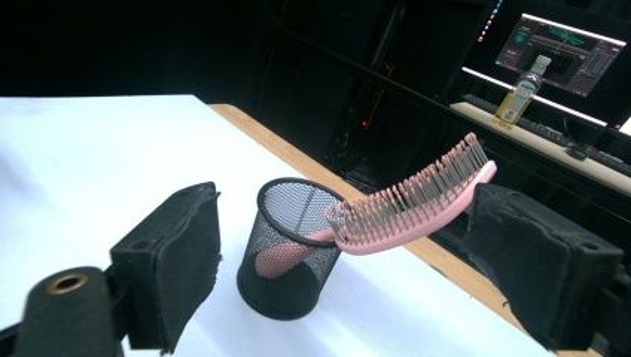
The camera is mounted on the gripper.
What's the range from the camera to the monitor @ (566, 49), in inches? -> Approximately 49.5 in.
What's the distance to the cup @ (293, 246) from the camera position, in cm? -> Approximately 24.6 cm.
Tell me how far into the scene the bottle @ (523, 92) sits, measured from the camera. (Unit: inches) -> Approximately 42.2 in.
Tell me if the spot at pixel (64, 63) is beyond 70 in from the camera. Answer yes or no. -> No.
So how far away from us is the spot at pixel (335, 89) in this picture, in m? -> Approximately 1.554 m.
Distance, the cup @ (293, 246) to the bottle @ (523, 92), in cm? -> Approximately 114.3 cm.
